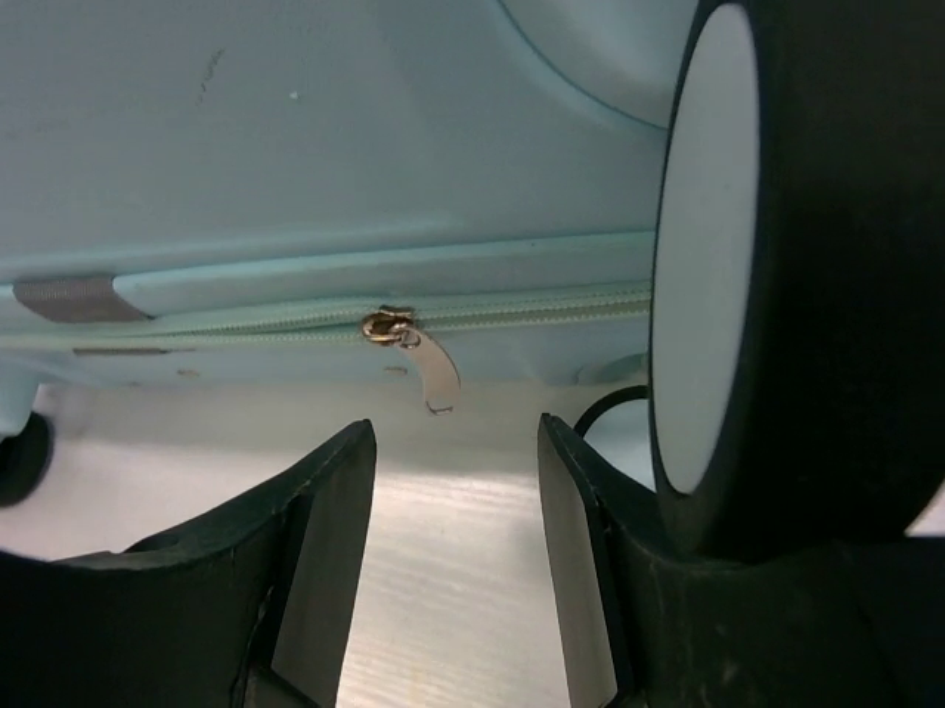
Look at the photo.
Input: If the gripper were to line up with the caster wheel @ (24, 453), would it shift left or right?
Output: I'd say left.
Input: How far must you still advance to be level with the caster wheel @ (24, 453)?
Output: I'd say 8.0cm.
